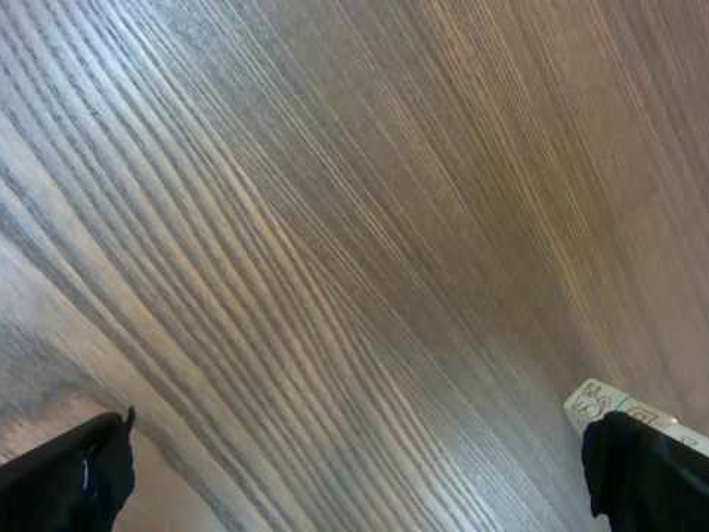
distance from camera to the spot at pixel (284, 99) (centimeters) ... 22.2
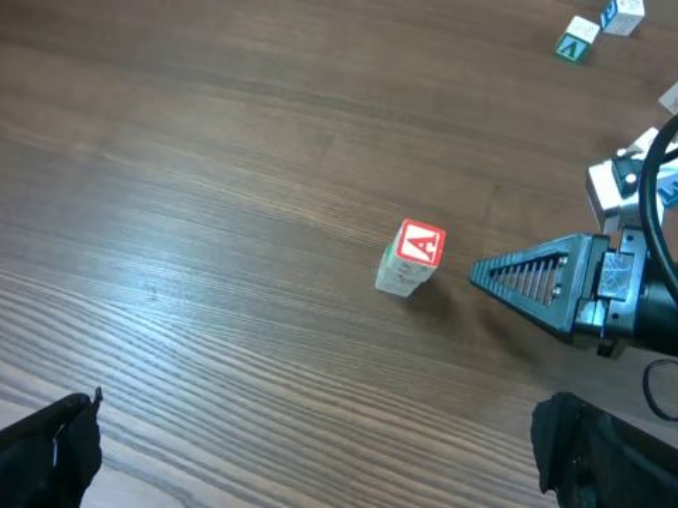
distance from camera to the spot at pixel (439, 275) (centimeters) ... 40.3
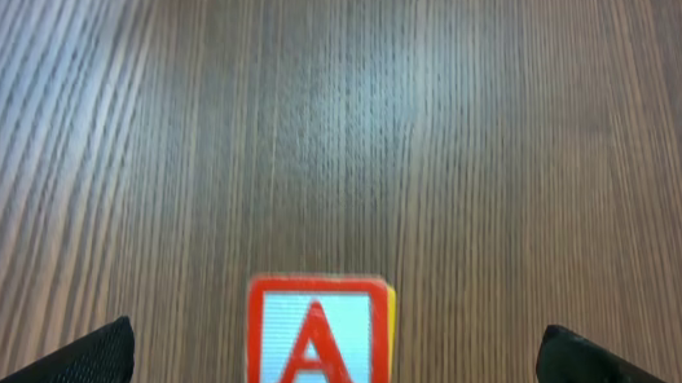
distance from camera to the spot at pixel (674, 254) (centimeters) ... 18.9
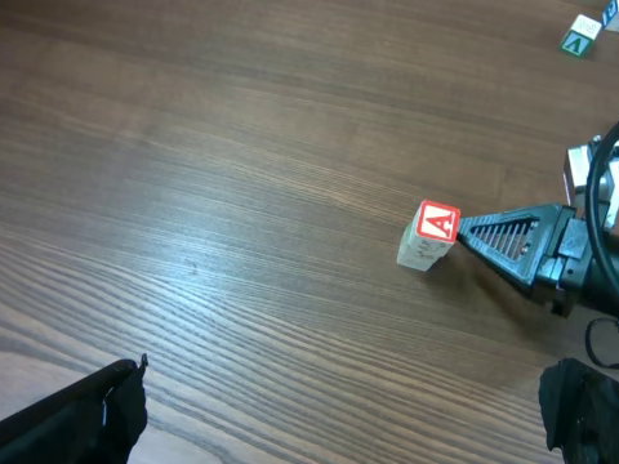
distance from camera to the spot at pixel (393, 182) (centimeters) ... 41.9
